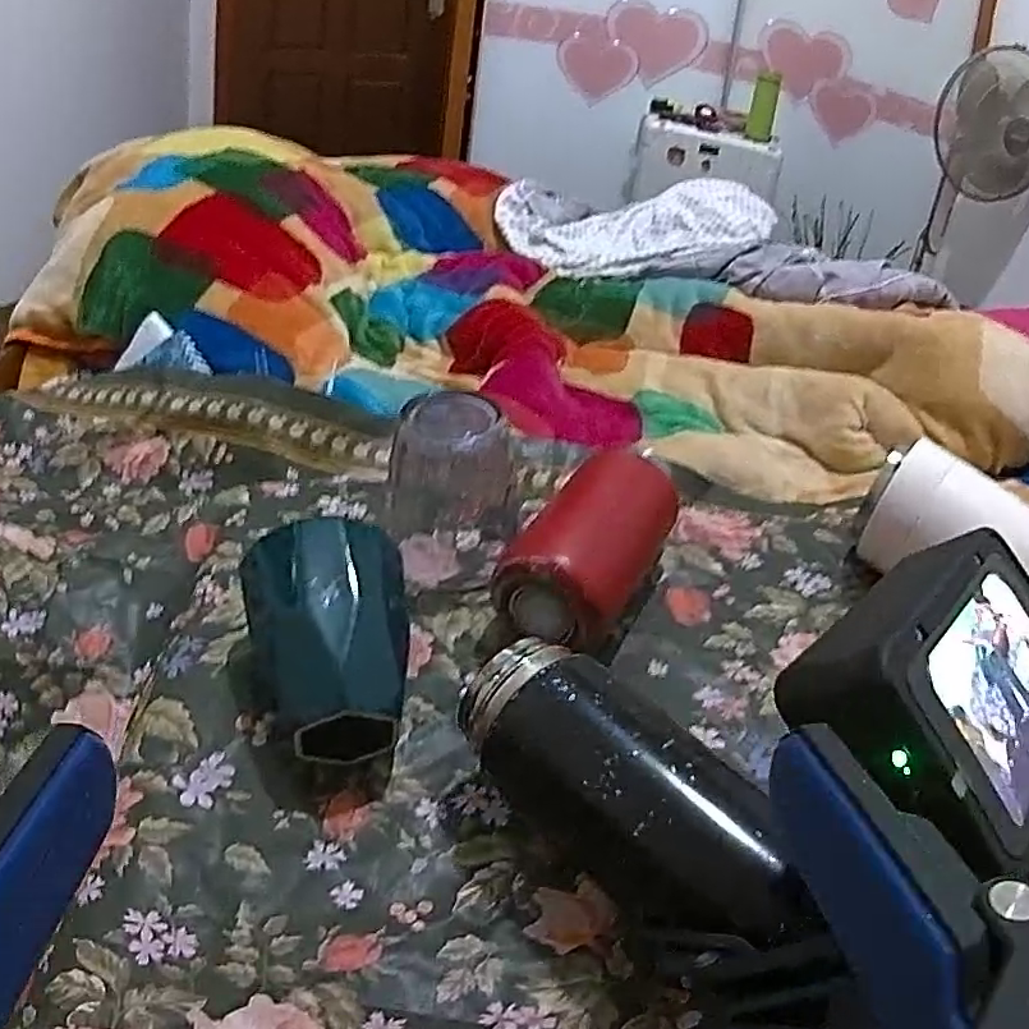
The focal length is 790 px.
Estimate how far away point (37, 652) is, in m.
0.372
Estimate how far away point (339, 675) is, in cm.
29.0
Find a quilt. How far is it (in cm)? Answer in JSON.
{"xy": [570, 313], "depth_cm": 87.3}
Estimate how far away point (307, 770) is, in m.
0.313
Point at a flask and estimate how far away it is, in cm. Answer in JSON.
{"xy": [628, 786], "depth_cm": 23.3}
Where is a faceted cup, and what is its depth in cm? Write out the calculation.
Position in the image: (327, 665)
Opposite edges: (248, 652), (408, 642)
Span in pixels = √((408 - 248)² + (652 - 642)²) = 160 px
Actual span ≈ 6.5 cm
Depth = focal length × actual span / span in pixels = 790 × 6.5 / 160 = 32.1 cm
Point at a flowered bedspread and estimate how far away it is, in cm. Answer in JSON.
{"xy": [238, 978], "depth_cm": 23.6}
